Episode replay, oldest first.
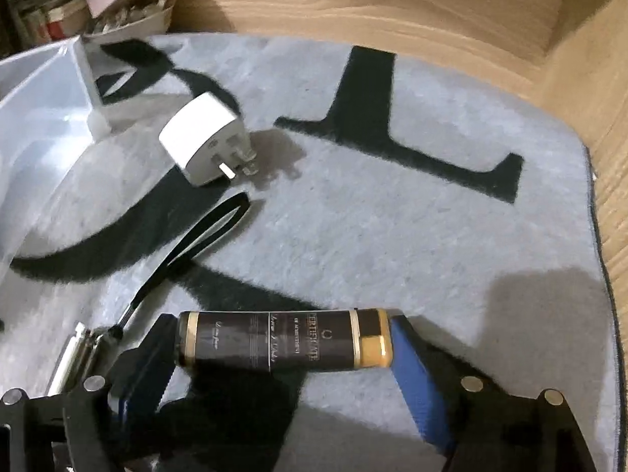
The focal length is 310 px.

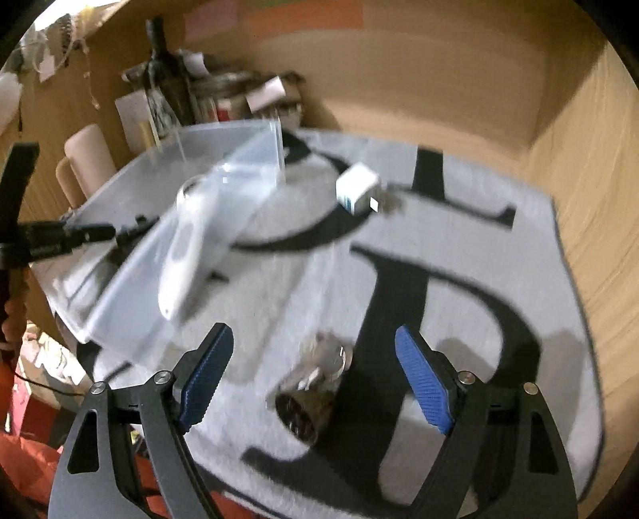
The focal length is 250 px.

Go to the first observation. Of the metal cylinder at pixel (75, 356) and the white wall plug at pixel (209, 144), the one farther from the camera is the white wall plug.
